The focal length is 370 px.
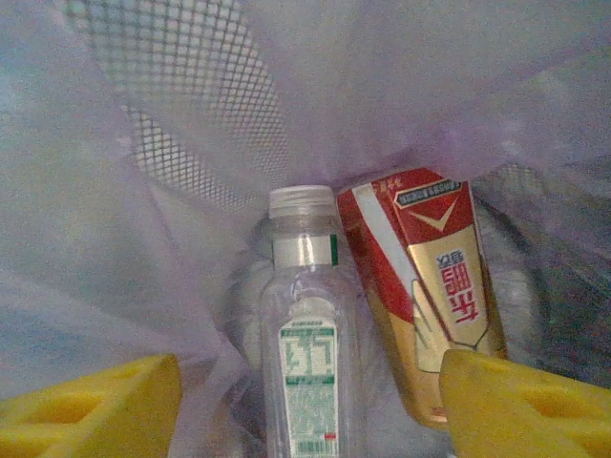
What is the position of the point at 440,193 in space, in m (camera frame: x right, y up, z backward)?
(0.068, 0.018, -0.190)

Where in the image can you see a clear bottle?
[305,334]

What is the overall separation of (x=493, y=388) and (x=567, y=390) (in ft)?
0.046

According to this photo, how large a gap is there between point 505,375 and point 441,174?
0.124m

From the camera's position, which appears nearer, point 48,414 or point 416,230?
point 48,414

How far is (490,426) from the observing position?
2.77 inches

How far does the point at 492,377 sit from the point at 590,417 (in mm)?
16

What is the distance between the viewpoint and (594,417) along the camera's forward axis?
6.1 centimetres

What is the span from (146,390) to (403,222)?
5.62 inches

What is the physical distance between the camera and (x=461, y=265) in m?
0.190

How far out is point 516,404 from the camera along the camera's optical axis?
65 mm

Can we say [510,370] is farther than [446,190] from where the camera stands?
No

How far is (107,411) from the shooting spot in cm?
6.4

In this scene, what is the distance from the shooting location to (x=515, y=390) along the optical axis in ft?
0.226

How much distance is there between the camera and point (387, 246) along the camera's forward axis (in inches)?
7.53

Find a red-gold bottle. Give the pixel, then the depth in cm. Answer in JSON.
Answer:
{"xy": [434, 286], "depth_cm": 18.8}

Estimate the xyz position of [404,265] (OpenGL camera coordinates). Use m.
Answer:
(0.049, -0.018, -0.189)

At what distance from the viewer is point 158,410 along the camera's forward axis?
8.1cm
